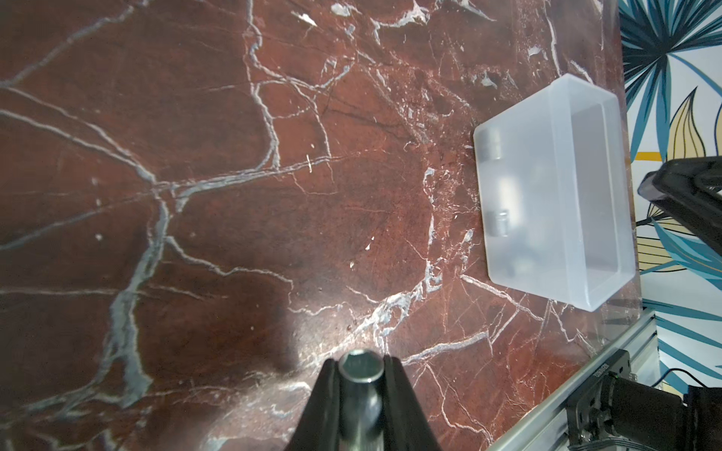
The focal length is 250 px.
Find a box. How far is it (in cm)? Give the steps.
Position in the image: (555, 195)
Edge pixels: (543, 88), (564, 302)
Size in the image = √((564 - 543)² + (302 - 88)²) = 215 px
Real size ≈ 13.6 cm
Depth = focal length · real size / size in the image = 250 · 13.6 / 215 = 15.8 cm
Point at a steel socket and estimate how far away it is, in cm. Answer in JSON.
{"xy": [360, 367], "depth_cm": 8.4}
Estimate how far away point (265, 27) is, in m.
0.134
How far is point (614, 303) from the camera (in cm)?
39.8
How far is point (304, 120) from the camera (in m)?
0.143
